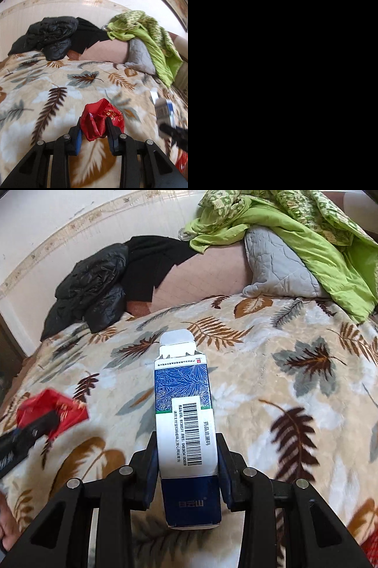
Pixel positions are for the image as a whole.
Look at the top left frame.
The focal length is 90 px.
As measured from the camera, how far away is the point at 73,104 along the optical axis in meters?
0.26

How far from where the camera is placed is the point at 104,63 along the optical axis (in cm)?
57.2

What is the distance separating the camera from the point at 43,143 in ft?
0.20

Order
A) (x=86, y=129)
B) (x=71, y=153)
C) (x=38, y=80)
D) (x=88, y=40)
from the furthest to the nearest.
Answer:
1. (x=88, y=40)
2. (x=38, y=80)
3. (x=86, y=129)
4. (x=71, y=153)

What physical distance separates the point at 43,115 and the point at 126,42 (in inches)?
30.30

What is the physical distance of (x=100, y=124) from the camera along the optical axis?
8.6 centimetres

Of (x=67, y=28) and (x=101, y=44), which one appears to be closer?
(x=67, y=28)

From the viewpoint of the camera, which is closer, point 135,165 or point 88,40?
point 135,165

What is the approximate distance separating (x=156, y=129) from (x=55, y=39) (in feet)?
2.12

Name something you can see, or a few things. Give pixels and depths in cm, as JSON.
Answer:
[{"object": "black jacket", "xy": [49, 39], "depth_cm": 40.8}, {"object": "leaf-pattern blanket", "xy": [23, 89], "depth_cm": 21.6}, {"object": "crumpled red wrapper", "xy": [101, 118], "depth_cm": 9.2}, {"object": "green quilt", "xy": [157, 47], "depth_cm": 52.2}]

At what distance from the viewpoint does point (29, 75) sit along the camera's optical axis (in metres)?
0.32

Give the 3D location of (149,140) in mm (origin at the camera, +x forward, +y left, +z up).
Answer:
(63, -51, -42)

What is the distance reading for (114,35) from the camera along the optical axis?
1.912 feet

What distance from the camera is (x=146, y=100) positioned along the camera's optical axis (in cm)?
33.8

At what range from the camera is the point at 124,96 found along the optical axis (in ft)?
1.08

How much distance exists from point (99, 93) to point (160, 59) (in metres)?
0.64

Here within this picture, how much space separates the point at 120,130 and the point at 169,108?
0.453 ft

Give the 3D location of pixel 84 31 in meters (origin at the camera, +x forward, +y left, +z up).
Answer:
(0.521, 0.068, 0.444)
